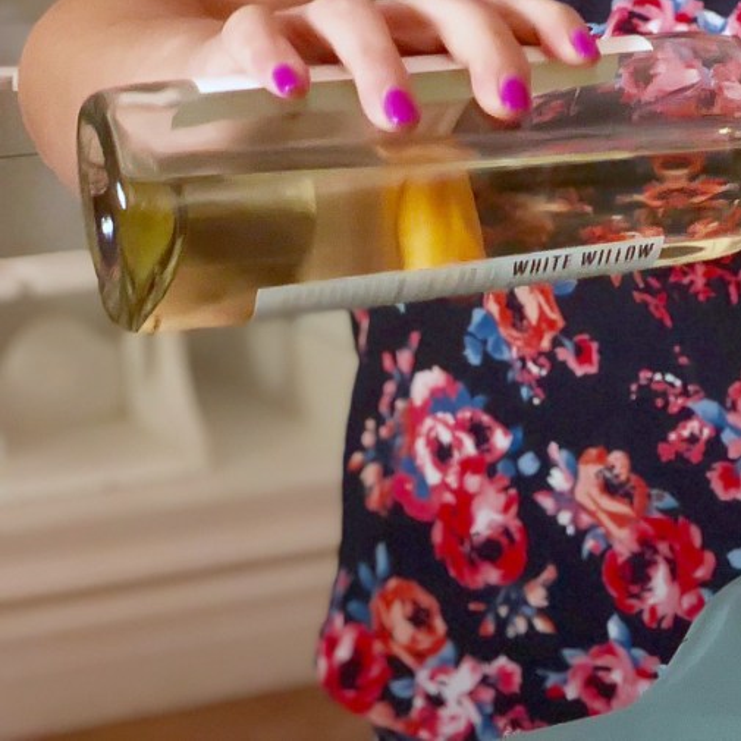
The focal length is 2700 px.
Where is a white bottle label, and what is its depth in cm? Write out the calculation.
Pixel: (458, 276)
Edges: (257, 304), (661, 253)
Apparent span = √((661 - 257)² + (304 - 253)²) = 407 px
Real span ≈ 12.9 cm
Distance = focal length · real span / apparent span = 2700 · 12.9 / 407 = 85.6 cm
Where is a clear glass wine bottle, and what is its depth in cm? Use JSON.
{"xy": [477, 178], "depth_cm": 87.4}
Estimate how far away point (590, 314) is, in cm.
109.5
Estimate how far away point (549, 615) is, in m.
1.14
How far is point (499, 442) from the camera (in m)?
1.12
